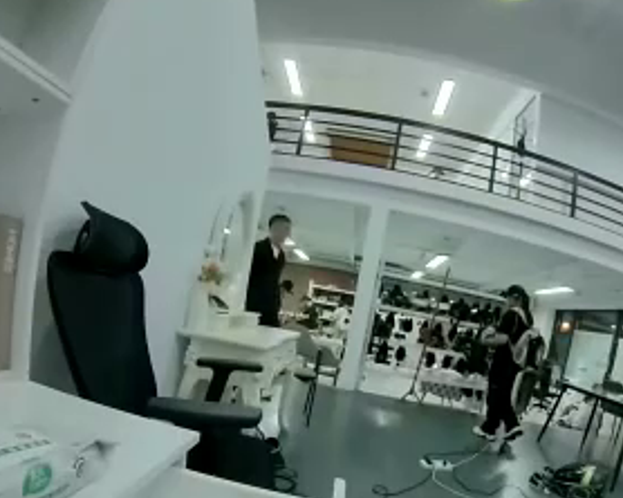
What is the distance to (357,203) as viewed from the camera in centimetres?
415.6

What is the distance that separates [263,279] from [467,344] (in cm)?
273.9

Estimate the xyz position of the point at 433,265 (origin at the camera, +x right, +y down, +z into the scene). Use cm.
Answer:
(174.0, 18.9, 470.7)

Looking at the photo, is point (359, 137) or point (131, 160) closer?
point (131, 160)

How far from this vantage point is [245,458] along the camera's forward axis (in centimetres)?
93.2

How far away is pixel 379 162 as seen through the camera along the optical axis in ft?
14.303

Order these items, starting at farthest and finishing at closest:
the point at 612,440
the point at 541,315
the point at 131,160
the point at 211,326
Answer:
the point at 541,315, the point at 612,440, the point at 211,326, the point at 131,160

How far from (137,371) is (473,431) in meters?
3.170

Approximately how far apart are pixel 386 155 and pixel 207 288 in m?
3.345

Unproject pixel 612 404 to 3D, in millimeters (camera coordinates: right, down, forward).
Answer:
(2825, 1257, 2202)

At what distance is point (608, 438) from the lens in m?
3.038

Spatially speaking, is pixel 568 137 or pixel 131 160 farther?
pixel 568 137

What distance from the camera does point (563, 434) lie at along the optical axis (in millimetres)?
3033

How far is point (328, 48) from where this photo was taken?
4785 millimetres

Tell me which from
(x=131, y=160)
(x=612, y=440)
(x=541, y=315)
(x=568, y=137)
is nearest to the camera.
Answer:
(x=131, y=160)

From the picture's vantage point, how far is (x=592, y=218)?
3.965 m

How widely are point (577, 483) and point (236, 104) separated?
10.271 feet

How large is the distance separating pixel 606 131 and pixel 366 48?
365.1 centimetres

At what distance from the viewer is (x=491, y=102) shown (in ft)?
15.446

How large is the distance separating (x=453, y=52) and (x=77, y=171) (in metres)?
4.784

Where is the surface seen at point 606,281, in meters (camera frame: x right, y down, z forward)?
(4.464, 0.204, 4.136)

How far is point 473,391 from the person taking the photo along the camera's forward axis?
3.591 metres

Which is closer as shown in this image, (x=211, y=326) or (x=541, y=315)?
(x=211, y=326)
